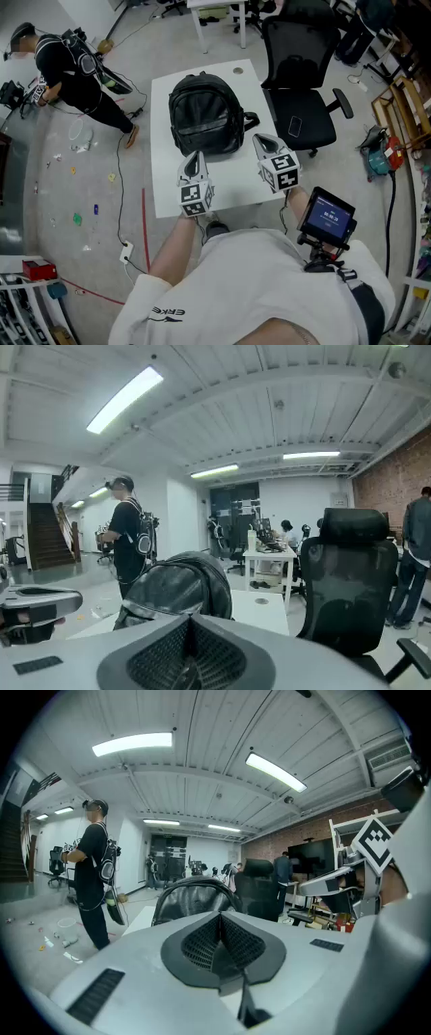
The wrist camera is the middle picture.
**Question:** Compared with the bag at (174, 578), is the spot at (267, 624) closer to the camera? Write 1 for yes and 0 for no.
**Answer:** 0

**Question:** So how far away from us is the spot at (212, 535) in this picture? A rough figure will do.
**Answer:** 511 centimetres

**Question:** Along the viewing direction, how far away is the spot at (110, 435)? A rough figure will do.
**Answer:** 210 centimetres

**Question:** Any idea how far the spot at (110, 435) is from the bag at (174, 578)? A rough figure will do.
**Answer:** 301 centimetres

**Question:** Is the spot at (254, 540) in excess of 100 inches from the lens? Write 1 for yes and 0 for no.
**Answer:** 0

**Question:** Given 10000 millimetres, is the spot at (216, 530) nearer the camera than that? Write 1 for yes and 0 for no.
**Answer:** 1

